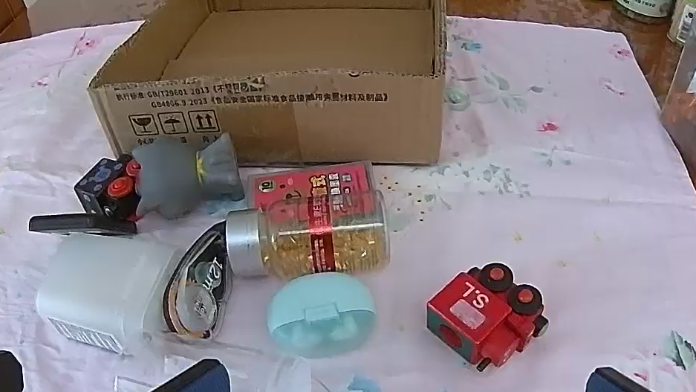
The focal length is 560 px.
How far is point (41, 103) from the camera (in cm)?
44.4
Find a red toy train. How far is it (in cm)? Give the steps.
Position in the image: (487, 315)
Edges: (455, 277), (521, 351)
Size in the image = √((521 - 455)² + (351 - 277)²) = 99 px
True size ≈ 5.3 cm
Distance from the camera = focal length × true size / size in the image = 560 × 5.3 / 99 = 30.0 cm
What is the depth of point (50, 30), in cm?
56.2
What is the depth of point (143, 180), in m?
0.333
